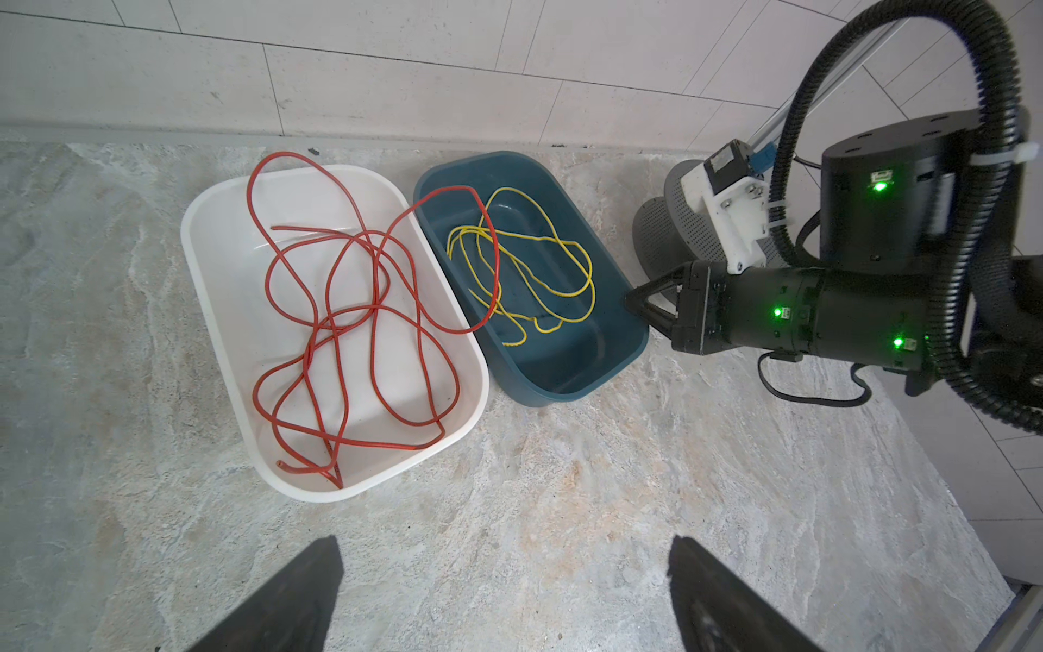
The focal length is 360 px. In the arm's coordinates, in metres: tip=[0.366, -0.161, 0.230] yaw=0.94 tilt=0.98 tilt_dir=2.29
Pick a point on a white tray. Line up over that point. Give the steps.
White tray: at (255, 338)
Where the gripper would land: (413, 553)
Offset right in the image ≈ -0.142 m
Offset up in the image ≈ 0.145 m
Image right, in the arm's axes = (cos(yaw), sin(yaw)) = (cos(0.94), sin(0.94)) = (0.590, 0.808)
Image up, in the arm's axes = (-sin(yaw), cos(yaw)) = (-0.808, 0.590)
Move = offset right × image right + offset up × image up = -0.142 × (0.590, 0.808) + 0.145 × (-0.808, 0.590) = (-0.201, -0.029) m
Goal = tip + move = (0.366, -0.161) + (-0.201, -0.029) = (0.165, -0.190) m
Length of the move = √((-0.201)² + (-0.029)²) = 0.203 m
Lined up before the move (within 0.02 m)? 0.203 ≥ 0.02, so no
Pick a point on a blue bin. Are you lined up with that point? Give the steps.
Blue bin: at (548, 370)
Where the gripper would land: (413, 553)
Offset right in the image ≈ 0.118 m
Offset up in the image ≈ 0.153 m
Image right, in the arm's axes = (cos(yaw), sin(yaw)) = (cos(0.94), sin(0.94)) = (0.590, 0.808)
Image up, in the arm's axes = (-sin(yaw), cos(yaw)) = (-0.808, 0.590)
Move = offset right × image right + offset up × image up = 0.118 × (0.590, 0.808) + 0.153 × (-0.808, 0.590) = (-0.054, 0.186) m
Goal = tip + move = (0.366, -0.161) + (-0.054, 0.186) = (0.312, 0.025) m
Length of the move = √((-0.054)² + 0.186²) = 0.194 m
Lined up (within 0.02 m)? 0.194 ≥ 0.02, so no
